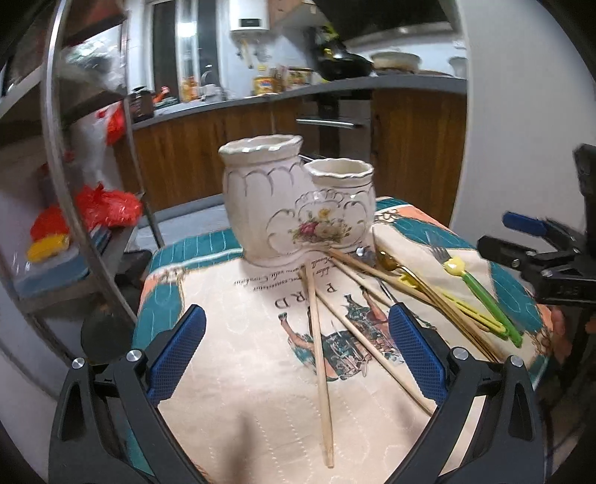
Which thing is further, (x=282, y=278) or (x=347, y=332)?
(x=282, y=278)

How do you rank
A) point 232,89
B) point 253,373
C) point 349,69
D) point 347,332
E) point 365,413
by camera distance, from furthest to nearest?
point 232,89, point 349,69, point 347,332, point 253,373, point 365,413

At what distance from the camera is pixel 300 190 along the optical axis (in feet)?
0.711

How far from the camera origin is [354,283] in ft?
0.743

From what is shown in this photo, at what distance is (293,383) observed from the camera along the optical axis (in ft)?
0.462

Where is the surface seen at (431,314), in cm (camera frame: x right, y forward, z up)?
(12.6, 17.8, -6.5)

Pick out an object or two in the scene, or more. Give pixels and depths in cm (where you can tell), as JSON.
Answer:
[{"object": "cream double-pot ceramic holder", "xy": [294, 208], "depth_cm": 21.7}, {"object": "white wall", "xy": [522, 130]}, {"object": "metal shelf rack", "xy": [56, 148]}, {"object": "cloth-covered table", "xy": [223, 372], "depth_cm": 14.8}]

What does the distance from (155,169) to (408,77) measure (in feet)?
5.202

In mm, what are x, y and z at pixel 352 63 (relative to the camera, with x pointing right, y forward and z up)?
(301, 906, 963)

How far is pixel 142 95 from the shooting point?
1100 mm

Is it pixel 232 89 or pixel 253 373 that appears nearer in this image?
pixel 253 373

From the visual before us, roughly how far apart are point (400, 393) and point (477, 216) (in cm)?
43.0

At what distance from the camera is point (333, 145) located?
3.178ft

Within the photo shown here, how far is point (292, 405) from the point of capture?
126 millimetres

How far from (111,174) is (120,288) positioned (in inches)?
37.56

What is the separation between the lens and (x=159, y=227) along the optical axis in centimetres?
149.0

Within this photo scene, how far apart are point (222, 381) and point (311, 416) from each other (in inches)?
2.72

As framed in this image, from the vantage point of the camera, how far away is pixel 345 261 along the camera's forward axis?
251 millimetres
